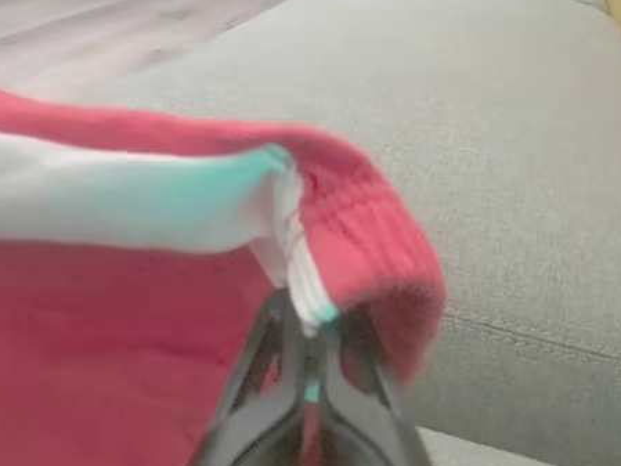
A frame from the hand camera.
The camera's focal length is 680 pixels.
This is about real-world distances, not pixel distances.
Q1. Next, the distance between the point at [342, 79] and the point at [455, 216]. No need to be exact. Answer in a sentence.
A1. The direct distance between the point at [342, 79] and the point at [455, 216] works out to 9 inches.

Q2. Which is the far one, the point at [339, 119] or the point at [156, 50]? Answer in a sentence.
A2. Of the point at [339, 119] and the point at [156, 50], the one sitting further away is the point at [156, 50].

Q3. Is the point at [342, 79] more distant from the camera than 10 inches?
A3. Yes

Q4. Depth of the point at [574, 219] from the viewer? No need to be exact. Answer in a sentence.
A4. Relative to the camera, the point at [574, 219] sits at a depth of 18 inches.

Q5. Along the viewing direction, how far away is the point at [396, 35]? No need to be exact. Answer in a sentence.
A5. The distance between the camera and the point at [396, 35] comes out to 32 inches.

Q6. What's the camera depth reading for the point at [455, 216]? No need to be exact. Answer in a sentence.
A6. Measured from the camera, the point at [455, 216] is 17 inches away.

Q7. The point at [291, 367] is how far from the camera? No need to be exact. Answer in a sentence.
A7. From where the picture was taken, the point at [291, 367] is about 3 inches away.

